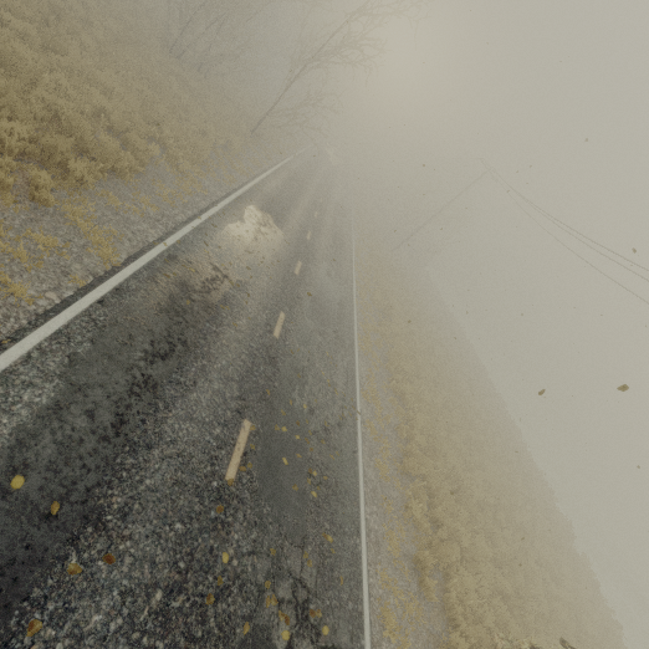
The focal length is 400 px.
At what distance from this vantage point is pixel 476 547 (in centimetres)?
1269

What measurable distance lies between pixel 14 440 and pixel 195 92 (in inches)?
860

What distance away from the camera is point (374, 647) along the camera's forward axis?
23.0ft

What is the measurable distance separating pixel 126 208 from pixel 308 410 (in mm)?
6776

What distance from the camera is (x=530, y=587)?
1396cm

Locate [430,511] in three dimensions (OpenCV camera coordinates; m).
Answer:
(3.23, 5.67, 11.83)

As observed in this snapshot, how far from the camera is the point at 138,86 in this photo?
1527 cm

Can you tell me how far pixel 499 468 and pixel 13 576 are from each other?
21930 mm

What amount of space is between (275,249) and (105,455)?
440 inches

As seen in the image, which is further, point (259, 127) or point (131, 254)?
point (259, 127)

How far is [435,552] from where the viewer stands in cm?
1017

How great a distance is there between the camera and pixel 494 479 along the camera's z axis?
17699 mm

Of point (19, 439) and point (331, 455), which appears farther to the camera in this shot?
point (331, 455)

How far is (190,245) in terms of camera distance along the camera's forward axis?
1091 cm

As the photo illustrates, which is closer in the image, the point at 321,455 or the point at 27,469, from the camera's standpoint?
the point at 27,469

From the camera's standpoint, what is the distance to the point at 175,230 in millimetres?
10954

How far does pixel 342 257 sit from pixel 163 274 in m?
15.2

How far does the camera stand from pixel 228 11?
74.5ft

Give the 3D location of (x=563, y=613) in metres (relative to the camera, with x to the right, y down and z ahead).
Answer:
(8.69, 10.48, 13.98)

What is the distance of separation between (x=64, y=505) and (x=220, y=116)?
71.7 feet

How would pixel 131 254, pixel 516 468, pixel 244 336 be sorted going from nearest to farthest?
pixel 131 254 → pixel 244 336 → pixel 516 468

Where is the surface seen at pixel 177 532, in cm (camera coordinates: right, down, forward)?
(-202, 286, 540)

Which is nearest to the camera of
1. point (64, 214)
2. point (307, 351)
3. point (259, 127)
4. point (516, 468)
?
point (64, 214)
